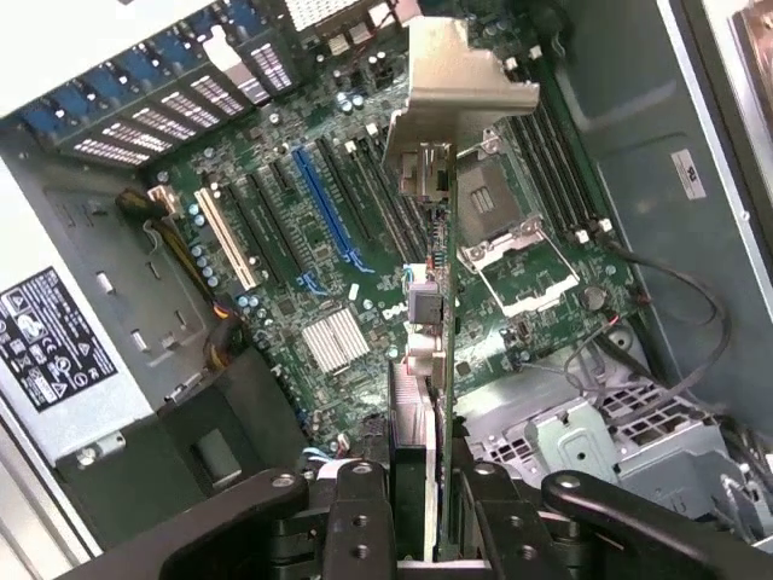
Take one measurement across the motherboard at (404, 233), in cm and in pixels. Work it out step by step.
Real span ≈ 29.7 cm
Edge pixels: (317, 54), (478, 386)
Span in pixels = √((478 - 317)² + (386 - 54)²) = 369 px
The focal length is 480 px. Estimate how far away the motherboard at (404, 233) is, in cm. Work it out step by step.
Depth = focal length · real span / span in pixels = 480 · 29.7 / 369 = 38.6 cm
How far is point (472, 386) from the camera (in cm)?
41.1
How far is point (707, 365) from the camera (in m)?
0.322
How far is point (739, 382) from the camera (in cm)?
32.5
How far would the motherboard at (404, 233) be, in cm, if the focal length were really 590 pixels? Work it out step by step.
Depth = focal length · real span / span in pixels = 590 · 29.7 / 369 = 47.5 cm
